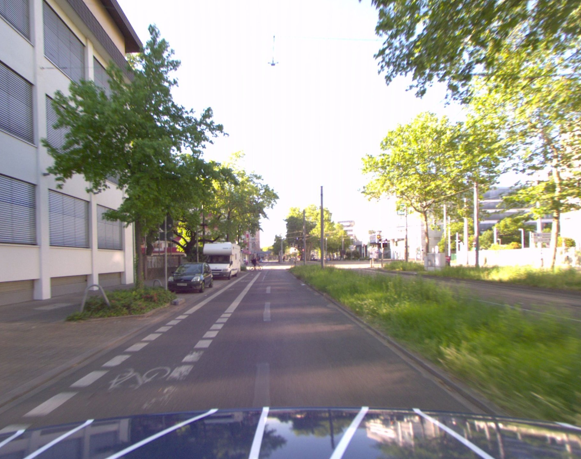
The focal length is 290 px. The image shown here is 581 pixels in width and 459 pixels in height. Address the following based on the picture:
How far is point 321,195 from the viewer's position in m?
21.0

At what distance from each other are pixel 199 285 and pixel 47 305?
570 cm

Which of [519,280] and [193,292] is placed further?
[519,280]

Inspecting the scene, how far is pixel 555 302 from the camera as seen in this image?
10432 mm

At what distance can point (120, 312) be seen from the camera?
7.71m

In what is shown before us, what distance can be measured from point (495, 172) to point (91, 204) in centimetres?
2723

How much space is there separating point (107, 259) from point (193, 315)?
9.11m

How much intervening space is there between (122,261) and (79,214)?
13.8 ft

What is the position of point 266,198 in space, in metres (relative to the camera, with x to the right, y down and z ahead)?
(-2.65, -3.00, 29.95)

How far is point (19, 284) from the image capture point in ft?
30.2

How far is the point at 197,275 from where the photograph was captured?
1385cm

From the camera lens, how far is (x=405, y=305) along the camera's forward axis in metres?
7.05

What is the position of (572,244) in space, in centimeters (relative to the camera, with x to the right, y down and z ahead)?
(3232, 196, 3693)

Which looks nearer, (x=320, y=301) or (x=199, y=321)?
(x=199, y=321)

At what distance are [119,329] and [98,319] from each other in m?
0.88

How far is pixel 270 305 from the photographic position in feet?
33.0

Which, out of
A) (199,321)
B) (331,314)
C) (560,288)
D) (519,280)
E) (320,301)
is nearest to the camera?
(199,321)

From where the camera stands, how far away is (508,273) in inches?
610

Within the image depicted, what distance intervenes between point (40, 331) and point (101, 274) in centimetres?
851

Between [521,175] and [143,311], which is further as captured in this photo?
[521,175]

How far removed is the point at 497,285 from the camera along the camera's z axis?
48.8ft

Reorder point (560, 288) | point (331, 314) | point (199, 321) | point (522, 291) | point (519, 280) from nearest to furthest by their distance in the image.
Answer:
point (199, 321)
point (331, 314)
point (560, 288)
point (522, 291)
point (519, 280)

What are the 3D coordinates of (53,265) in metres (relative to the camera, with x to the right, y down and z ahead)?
(-9.49, 1.41, 10.85)
